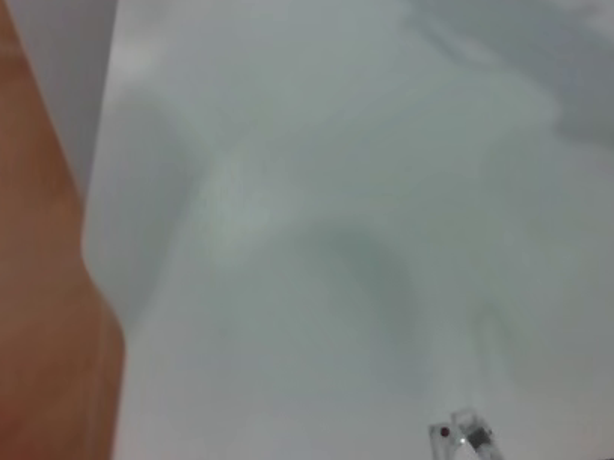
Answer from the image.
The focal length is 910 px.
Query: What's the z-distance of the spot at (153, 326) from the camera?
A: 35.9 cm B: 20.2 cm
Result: A
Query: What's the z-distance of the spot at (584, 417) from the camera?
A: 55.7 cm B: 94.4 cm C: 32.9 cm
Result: C
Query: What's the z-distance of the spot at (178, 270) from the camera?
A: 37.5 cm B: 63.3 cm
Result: A
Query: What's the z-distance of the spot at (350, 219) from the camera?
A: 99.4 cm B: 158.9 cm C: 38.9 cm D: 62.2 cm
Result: C
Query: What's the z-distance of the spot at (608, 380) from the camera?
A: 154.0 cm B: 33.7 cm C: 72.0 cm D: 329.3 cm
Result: B
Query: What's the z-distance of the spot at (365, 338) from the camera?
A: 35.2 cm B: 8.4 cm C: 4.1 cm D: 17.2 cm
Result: A
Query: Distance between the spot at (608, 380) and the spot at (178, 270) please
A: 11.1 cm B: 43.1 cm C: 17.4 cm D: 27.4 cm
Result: C
